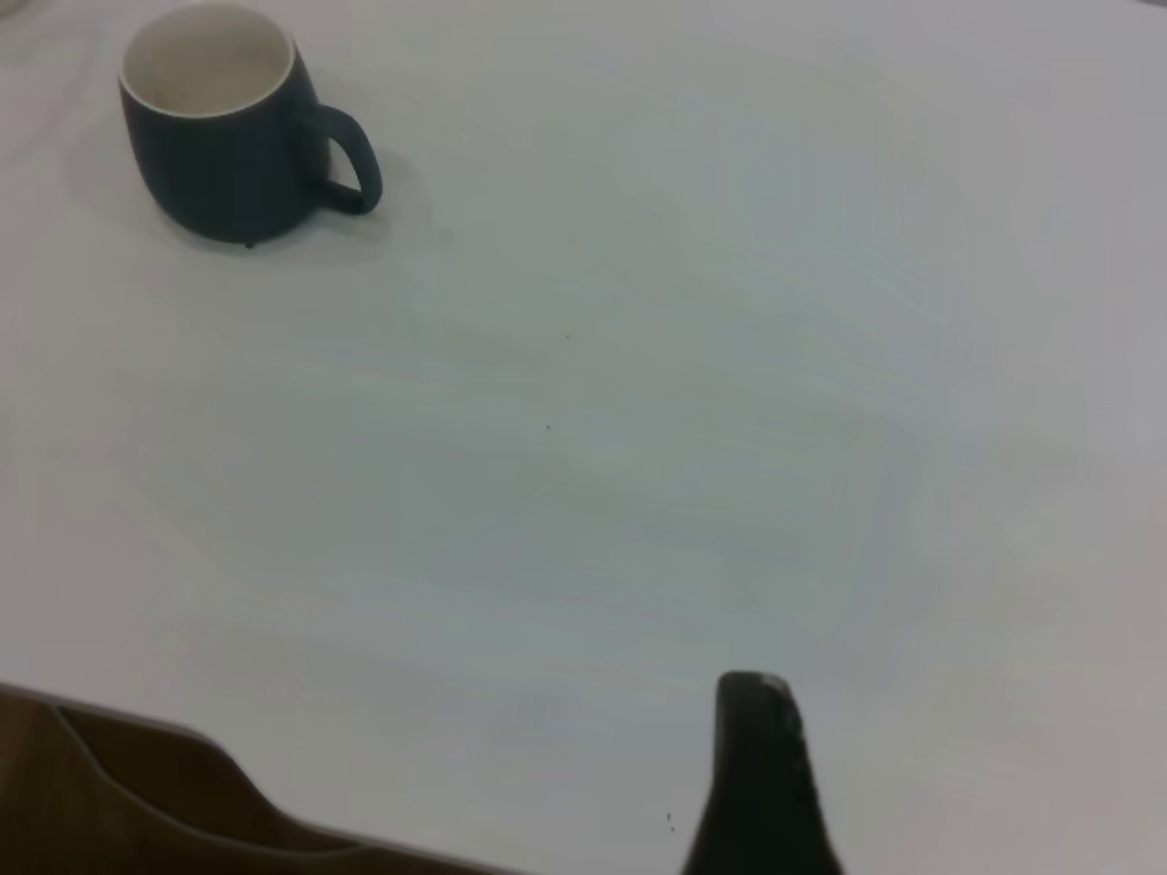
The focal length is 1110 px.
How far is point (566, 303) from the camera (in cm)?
56.7
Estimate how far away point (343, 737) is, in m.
0.457
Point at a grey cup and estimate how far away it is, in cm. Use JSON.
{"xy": [219, 157], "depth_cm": 51.6}
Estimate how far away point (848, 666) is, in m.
0.476
